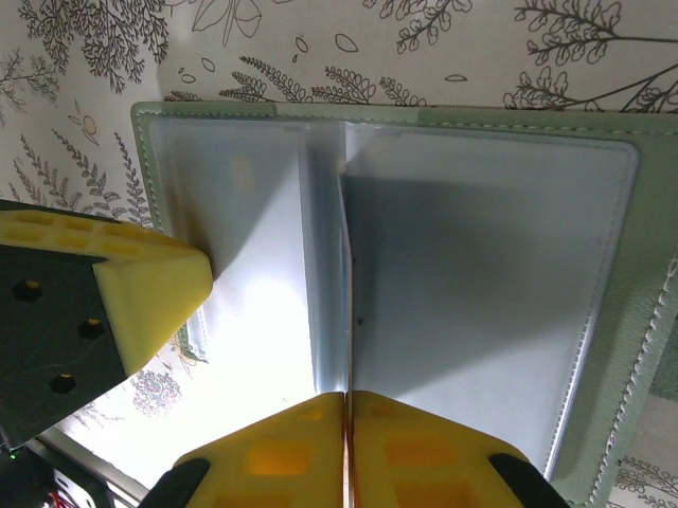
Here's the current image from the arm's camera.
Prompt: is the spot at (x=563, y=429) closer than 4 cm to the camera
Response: no

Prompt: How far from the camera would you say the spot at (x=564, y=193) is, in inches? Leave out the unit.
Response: 3.6

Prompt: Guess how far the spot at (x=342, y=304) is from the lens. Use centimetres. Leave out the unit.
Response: 12.8

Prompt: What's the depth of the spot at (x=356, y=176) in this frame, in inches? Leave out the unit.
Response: 4.3

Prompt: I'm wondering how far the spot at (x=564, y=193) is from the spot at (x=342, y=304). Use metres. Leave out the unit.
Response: 0.068

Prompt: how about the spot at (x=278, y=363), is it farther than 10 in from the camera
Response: no

